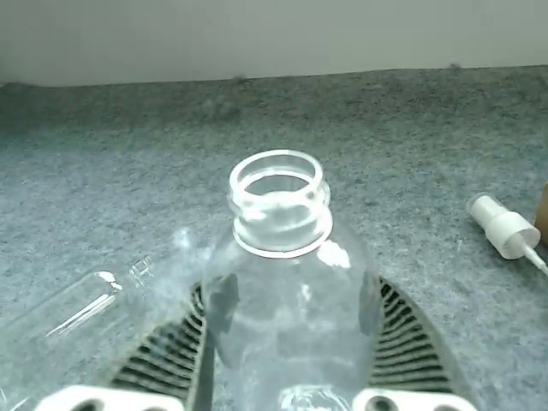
[request] depth from camera for the spot at pixel (354, 23)
Round it.
[reply] Approx. 40 centimeters.
[request] Camera distance of the spot at pixel (200, 301)? Round it.
[reply] Approx. 11 centimeters.
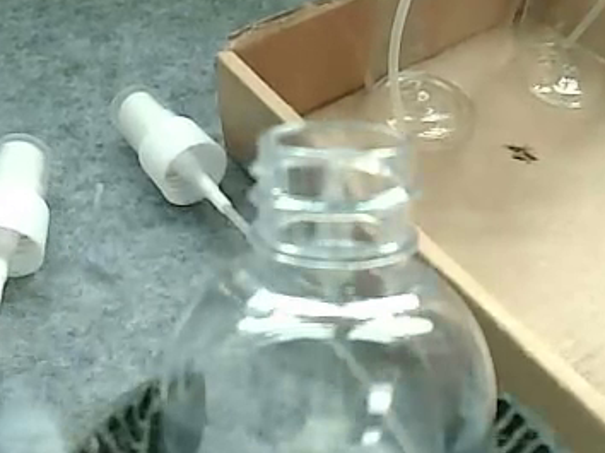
[request] depth from camera for the spot at pixel (105, 388)
Round it.
[reply] Approx. 20 centimeters.
[request] Camera distance of the spot at pixel (595, 409)? Round it.
[reply] Approx. 16 centimeters.
